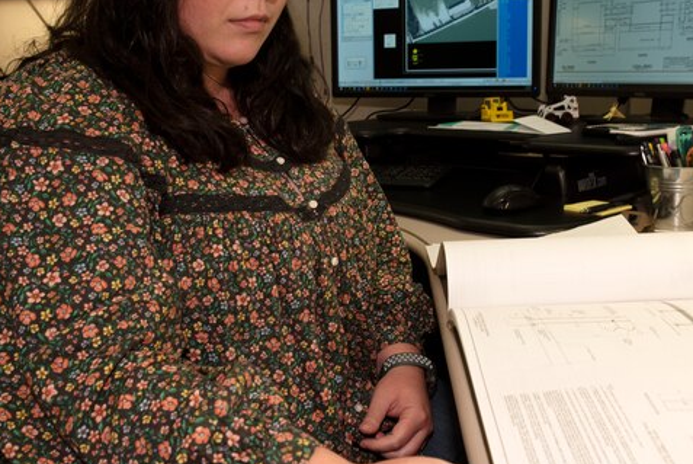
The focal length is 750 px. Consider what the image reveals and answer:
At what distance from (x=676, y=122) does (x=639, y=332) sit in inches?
27.5

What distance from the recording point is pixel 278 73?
0.97 metres

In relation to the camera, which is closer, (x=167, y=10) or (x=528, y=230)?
(x=167, y=10)

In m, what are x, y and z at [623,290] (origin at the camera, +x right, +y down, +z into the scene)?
(0.27, 0.06, 0.72)

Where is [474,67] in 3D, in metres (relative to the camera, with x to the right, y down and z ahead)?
(0.27, -0.35, 1.56)

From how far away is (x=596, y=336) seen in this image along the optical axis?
0.62m

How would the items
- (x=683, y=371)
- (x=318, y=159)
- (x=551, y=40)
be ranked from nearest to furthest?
(x=683, y=371) < (x=318, y=159) < (x=551, y=40)

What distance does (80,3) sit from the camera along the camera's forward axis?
0.82 metres

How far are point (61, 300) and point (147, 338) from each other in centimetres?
7

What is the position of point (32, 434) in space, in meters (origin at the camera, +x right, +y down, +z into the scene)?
(-0.24, 0.15, 0.59)

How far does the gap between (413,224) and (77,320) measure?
65 centimetres

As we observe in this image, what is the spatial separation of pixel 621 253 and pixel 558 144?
1.27 ft

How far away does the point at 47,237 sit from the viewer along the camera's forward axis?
0.59 metres

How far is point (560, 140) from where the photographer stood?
1124 mm

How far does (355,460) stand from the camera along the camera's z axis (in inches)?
34.4

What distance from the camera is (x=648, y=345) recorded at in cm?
60

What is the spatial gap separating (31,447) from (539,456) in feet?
1.25

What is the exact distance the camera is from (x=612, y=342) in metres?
0.61

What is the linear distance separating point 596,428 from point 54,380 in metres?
0.38

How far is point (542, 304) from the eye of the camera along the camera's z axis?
0.72 meters

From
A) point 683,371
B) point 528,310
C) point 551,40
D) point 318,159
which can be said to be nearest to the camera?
point 683,371

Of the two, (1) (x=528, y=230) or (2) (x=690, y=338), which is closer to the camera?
(2) (x=690, y=338)

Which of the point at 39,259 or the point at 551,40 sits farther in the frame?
the point at 551,40
